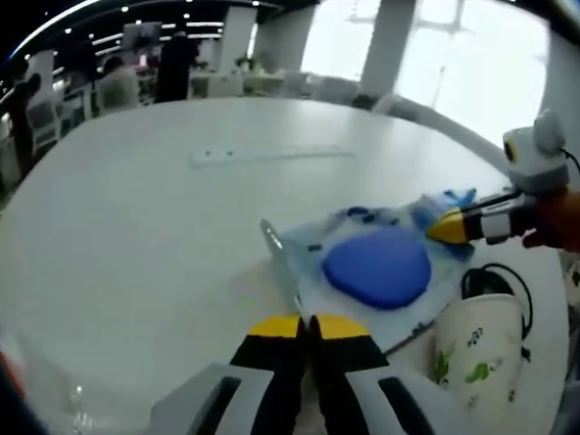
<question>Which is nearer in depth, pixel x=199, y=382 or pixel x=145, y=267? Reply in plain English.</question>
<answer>Of pixel x=199, y=382 and pixel x=145, y=267, the camera is closer to pixel x=199, y=382.</answer>
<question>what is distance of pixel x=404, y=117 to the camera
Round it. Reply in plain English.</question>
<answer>The z-distance from the camera to pixel x=404, y=117 is 217 cm.</answer>
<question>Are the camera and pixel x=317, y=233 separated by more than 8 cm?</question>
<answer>Yes.</answer>
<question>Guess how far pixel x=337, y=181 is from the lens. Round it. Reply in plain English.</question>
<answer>The z-distance from the camera to pixel x=337, y=181 is 29 cm.</answer>
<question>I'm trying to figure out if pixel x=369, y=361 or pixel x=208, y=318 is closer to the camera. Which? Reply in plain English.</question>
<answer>Between pixel x=369, y=361 and pixel x=208, y=318, the one closer to the camera is pixel x=369, y=361.</answer>
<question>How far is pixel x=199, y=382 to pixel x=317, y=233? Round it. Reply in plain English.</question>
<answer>The direct distance between pixel x=199, y=382 and pixel x=317, y=233 works out to 15 cm.</answer>
